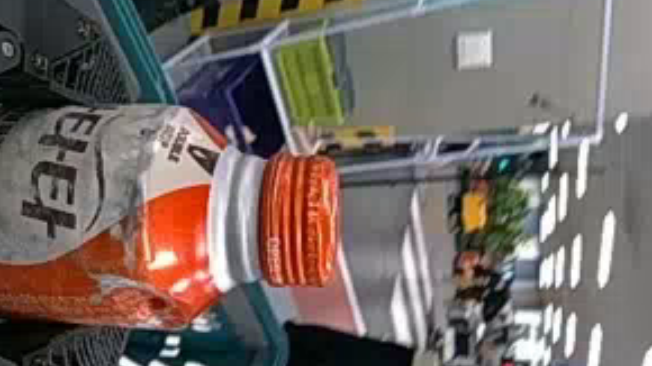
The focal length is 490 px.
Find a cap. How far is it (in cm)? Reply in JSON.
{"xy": [300, 218], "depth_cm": 13.2}
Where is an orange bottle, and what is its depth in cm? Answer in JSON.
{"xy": [91, 214], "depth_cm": 12.7}
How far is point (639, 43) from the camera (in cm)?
169.4
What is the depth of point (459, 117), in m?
2.055
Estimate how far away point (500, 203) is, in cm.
530.2
